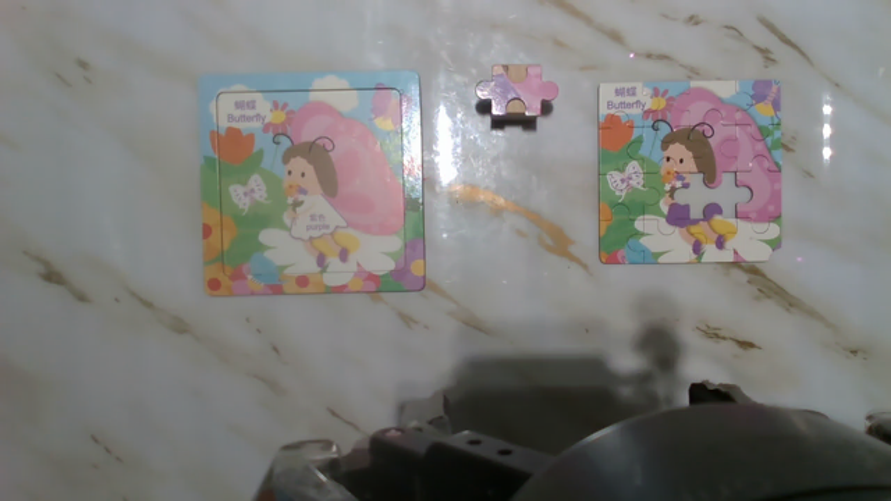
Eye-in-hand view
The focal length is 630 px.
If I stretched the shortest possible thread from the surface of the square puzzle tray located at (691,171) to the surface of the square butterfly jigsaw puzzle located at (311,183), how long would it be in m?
0.12

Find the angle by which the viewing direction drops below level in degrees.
89

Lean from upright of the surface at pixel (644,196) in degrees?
88

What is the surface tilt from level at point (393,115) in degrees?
1

